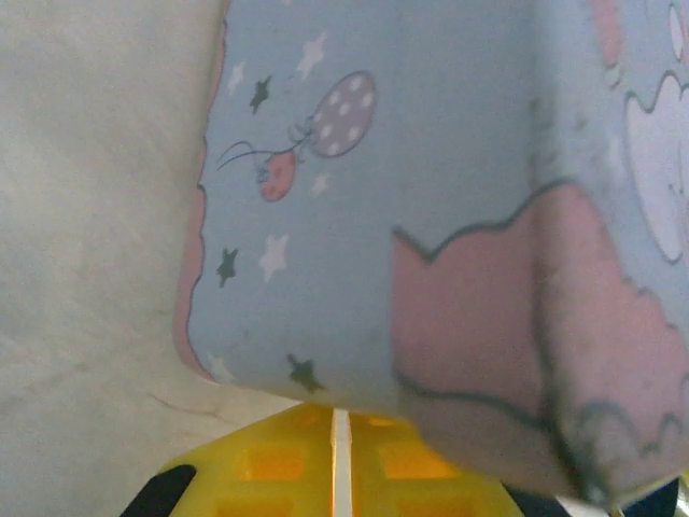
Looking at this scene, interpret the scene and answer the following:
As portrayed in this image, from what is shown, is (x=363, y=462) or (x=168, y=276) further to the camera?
(x=168, y=276)

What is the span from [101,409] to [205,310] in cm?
3.0

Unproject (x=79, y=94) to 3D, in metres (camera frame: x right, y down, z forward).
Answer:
(-0.051, -0.032, 0.082)

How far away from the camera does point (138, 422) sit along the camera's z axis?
0.284 feet

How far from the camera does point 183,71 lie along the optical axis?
9.6 cm

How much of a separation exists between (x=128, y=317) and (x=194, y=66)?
5.9 centimetres

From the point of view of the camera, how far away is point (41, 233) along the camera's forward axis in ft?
0.252

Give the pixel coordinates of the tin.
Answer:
[431,215]

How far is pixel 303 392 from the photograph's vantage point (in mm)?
65

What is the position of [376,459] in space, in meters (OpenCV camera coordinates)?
(0.006, 0.031, 0.066)

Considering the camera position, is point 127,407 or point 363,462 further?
point 127,407

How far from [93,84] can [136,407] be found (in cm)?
6.6

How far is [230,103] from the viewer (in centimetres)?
8.7

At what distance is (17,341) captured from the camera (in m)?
0.074

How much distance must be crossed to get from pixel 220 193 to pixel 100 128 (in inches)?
1.10

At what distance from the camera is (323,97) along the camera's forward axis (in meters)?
0.070

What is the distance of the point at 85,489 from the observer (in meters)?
0.080
